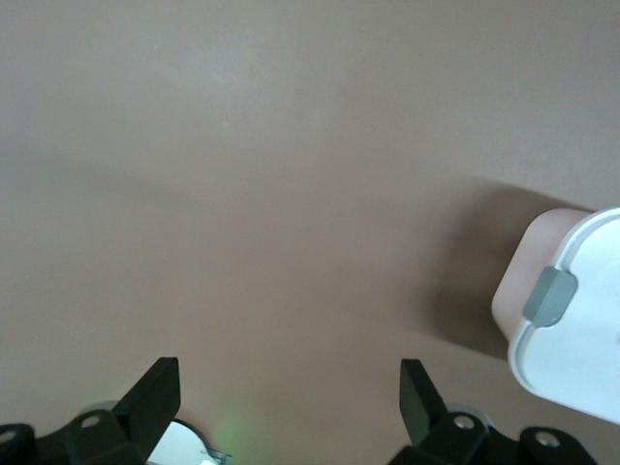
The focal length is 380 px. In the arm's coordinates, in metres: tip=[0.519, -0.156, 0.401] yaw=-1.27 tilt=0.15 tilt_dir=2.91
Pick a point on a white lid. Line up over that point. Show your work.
White lid: pixel (565, 344)
Going straight down, the gripper lands at: (326, 218)
Error right in the picture ≈ 0.272 m
Error up in the picture ≈ -0.120 m
Picture right, in the arm's axes = (cos(yaw), sin(yaw)) = (cos(-1.27), sin(-1.27)) = (0.296, -0.955)
Picture up, in the arm's axes = (-sin(yaw), cos(yaw)) = (0.955, 0.296)
Move = error right · picture right + error up · picture up = 0.272 · (0.296, -0.955) + (-0.120) · (0.955, 0.296) = (-0.034, -0.295) m
New position = tip + move = (0.519, -0.156) + (-0.034, -0.295) = (0.485, -0.451) m
Length of the move = √((-0.034)² + (-0.295)²) = 0.297 m
Lined up before moving (within 0.02 m)? 0.297 ≥ 0.02, so no
